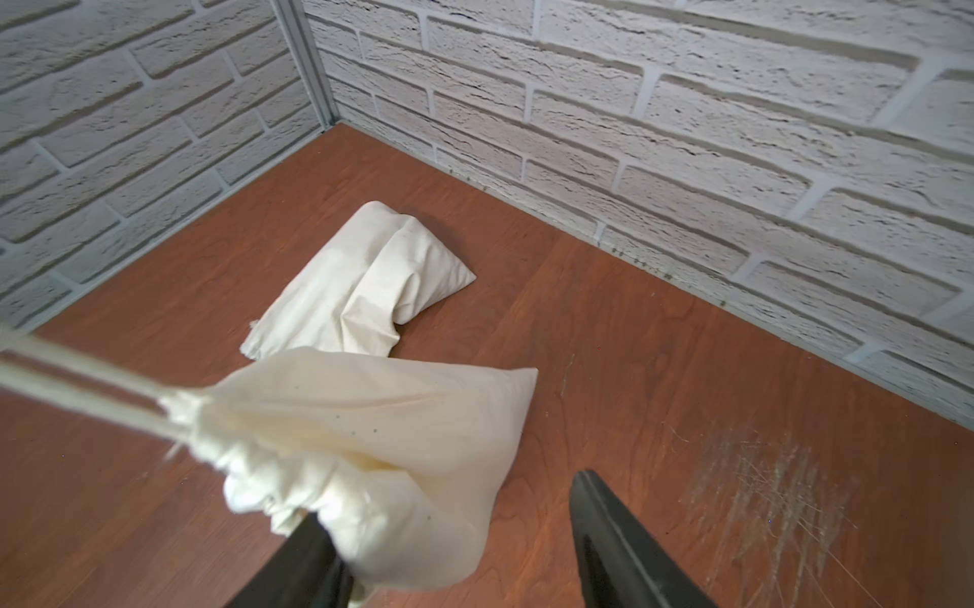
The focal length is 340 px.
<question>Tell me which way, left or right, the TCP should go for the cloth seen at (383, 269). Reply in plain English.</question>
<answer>From the hand's current position, the cloth seen at (383, 269) is to the left.</answer>
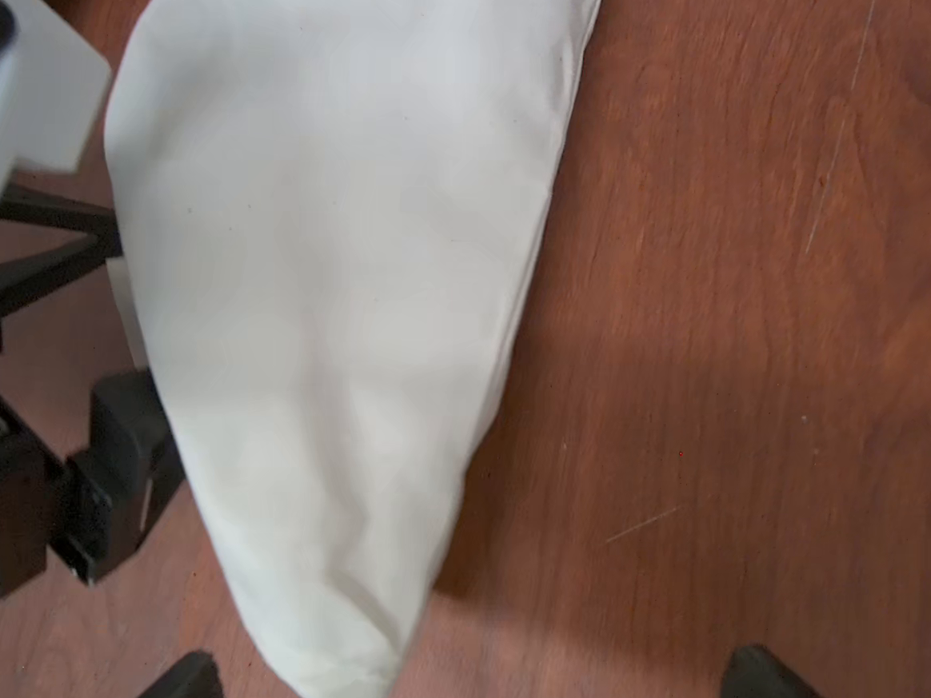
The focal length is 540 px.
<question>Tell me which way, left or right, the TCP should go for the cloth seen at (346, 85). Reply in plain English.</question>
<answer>From the hand's current position, the cloth seen at (346, 85) is to the left.</answer>
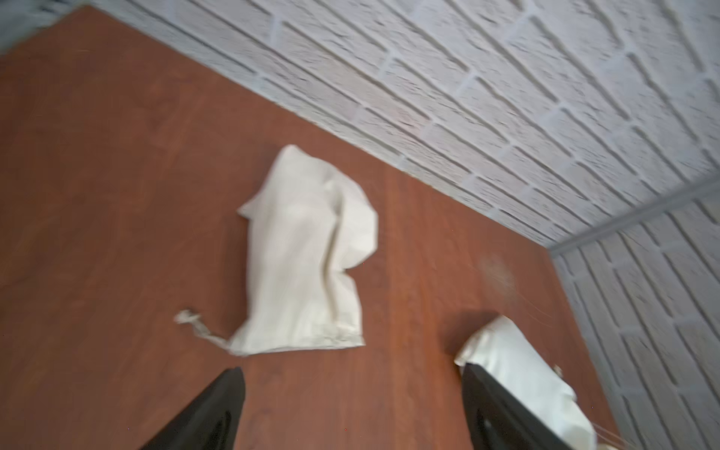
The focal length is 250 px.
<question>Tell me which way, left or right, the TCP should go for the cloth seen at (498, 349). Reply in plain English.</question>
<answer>From the hand's current position, the cloth seen at (498, 349) is to the right.</answer>
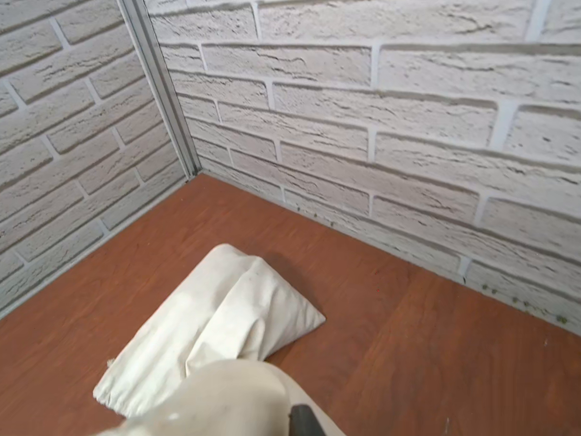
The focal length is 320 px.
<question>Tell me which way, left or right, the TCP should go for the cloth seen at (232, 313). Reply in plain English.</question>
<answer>From the hand's current position, the cloth seen at (232, 313) is to the left.</answer>
